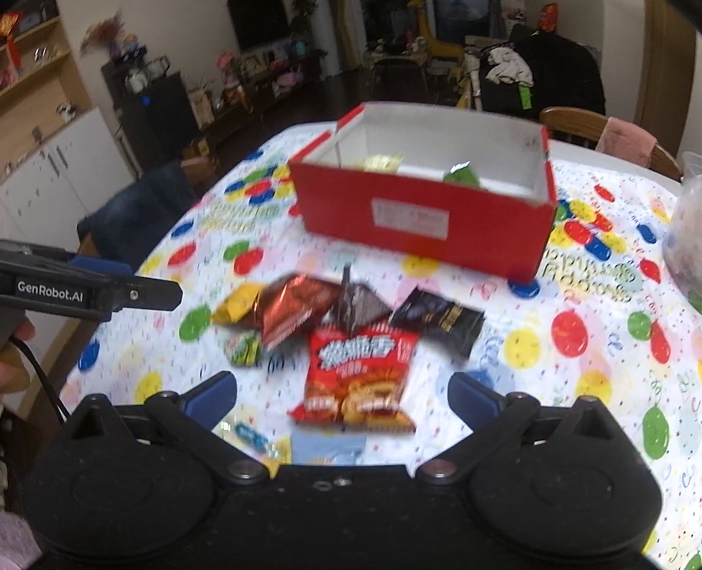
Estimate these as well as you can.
The longer of the black packet at pixel column 439, row 320 and the red box at pixel column 421, row 219 in real life is the red box.
Horizontal move in the image needed to bring the blue wrapper to the black packet at pixel column 439, row 320: right.
The vertical direction in the picture that takes the black packet at pixel column 439, row 320 to the blue wrapper is down.
Along the image's vertical axis, the red box at pixel column 421, row 219 is displaced from the blue wrapper in this direction: up.
Considering only the image's vertical axis, the way the red packet at pixel column 362, row 377 lies from the red box at pixel column 421, row 219 is down.
